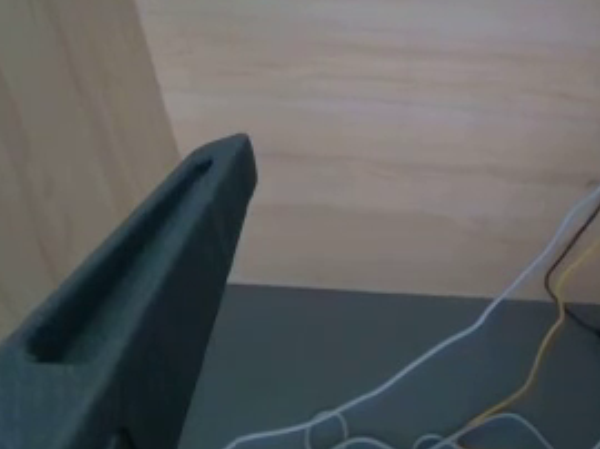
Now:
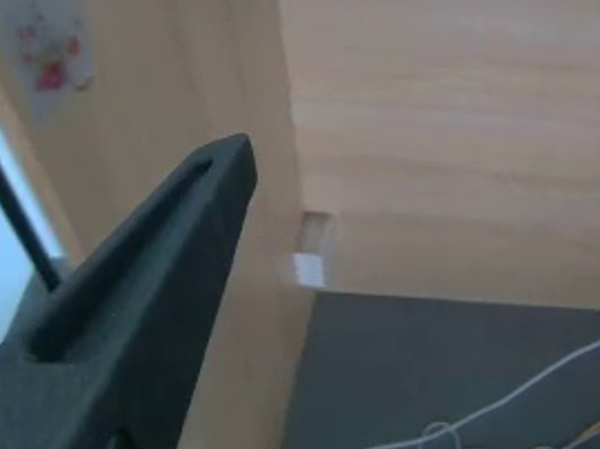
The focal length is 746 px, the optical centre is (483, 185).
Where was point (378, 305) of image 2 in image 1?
[278, 295]
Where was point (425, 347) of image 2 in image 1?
[321, 337]
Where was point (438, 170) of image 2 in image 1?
[317, 158]
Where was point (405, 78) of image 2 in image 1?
[268, 67]
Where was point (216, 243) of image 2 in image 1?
on the gripper
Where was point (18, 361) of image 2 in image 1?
on the gripper
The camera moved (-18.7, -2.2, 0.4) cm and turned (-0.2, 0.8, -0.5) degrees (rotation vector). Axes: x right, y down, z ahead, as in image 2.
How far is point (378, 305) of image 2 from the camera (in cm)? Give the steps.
Same point in image 1: (278, 295)
Lens distortion: small
With the camera's turn undone = (278, 295) rotated by (0.2, -0.8, 0.5) degrees = (266, 291)
Shift in x = 266 - 378 = -112 px
Pixels from centre = 266 - 483 = -217 px
Depth = (focal length * move right - pixels from centre * move ahead) / shift = (746 * (-18.7) - (-217) * 0.4) / (-112) = (-13950.2 - (-86.8)) / (-112) = -13863.4 / (-112) = 123.8 cm
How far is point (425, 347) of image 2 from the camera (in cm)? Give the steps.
Same point in image 1: (321, 337)
Lens distortion: small
With the camera's turn undone = (321, 337) rotated by (0.2, -0.8, 0.5) degrees = (309, 333)
Shift in x = 309 - 425 = -116 px
Pixels from centre = 309 - 483 = -174 px
Depth = (focal length * move right - pixels from centre * move ahead) / shift = (746 * (-18.7) - (-174) * 0.4) / (-116) = (-13950.2 - (-69.6)) / (-116) = -13880.6 / (-116) = 119.7 cm
